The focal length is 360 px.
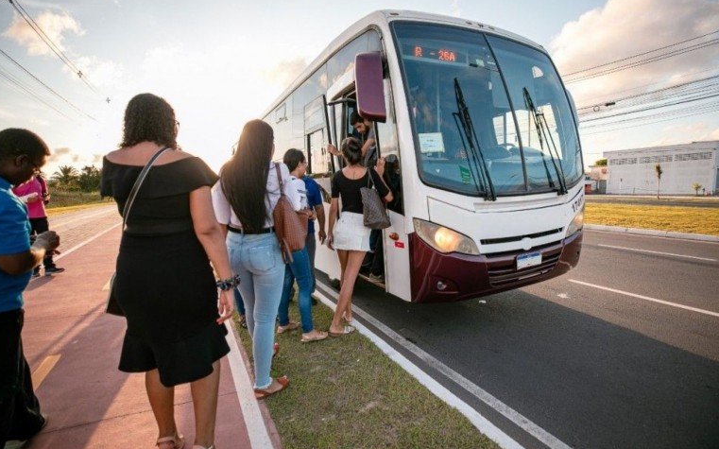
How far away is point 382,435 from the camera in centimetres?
248

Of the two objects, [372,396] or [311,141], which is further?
[311,141]

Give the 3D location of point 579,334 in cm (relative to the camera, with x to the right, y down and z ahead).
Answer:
(254, 126, 414)

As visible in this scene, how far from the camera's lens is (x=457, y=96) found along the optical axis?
393 centimetres

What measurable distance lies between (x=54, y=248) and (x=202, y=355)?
48.1 inches

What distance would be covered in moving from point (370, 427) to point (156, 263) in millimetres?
1842

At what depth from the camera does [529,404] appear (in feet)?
9.47

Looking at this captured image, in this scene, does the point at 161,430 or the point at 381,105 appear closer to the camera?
the point at 161,430

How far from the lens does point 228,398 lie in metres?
3.05

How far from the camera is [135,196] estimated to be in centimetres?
176

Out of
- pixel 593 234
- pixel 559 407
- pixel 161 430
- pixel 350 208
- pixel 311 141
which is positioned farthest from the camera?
pixel 593 234

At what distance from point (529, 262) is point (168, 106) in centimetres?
354

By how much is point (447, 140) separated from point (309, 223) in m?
1.96

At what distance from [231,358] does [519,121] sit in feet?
13.7

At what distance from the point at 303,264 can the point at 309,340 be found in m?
0.88

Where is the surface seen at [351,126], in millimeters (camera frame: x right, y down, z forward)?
(-102, -1325, 4809)

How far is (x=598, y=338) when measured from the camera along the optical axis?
4000mm

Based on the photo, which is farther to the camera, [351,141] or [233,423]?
[351,141]

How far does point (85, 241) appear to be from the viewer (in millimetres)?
12625

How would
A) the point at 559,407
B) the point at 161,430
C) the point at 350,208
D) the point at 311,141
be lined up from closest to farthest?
1. the point at 161,430
2. the point at 559,407
3. the point at 350,208
4. the point at 311,141

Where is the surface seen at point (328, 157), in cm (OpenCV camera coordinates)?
(-49, -105, 555)

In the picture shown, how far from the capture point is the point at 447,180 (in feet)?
12.0

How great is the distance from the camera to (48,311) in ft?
17.8
